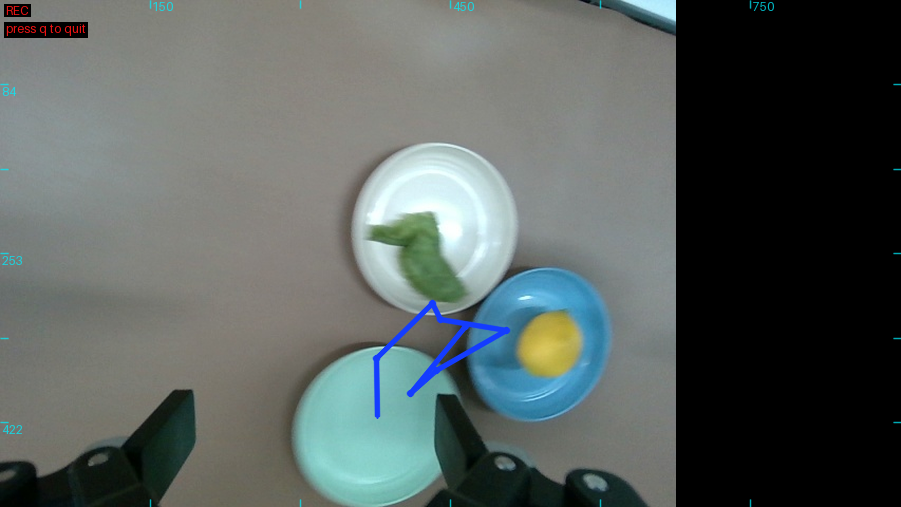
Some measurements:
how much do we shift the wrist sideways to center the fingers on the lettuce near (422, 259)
10.2 cm right

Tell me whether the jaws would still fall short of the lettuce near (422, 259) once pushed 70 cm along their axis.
no

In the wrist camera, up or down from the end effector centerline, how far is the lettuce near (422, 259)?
3.4 cm up

